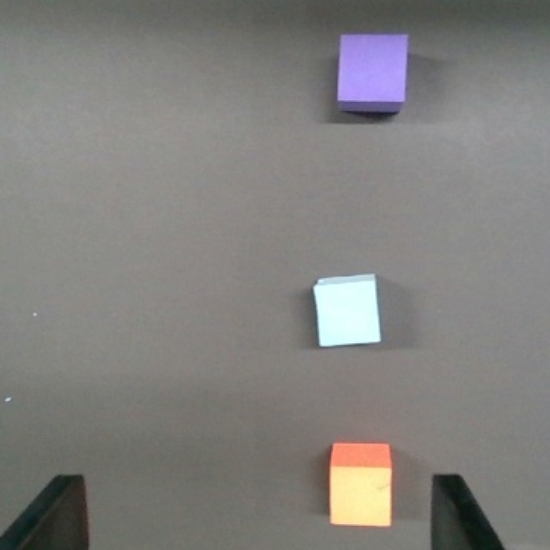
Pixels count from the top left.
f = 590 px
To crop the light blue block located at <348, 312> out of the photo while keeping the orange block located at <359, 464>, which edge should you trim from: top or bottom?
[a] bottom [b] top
b
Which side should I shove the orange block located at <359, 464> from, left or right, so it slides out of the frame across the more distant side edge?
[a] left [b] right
b
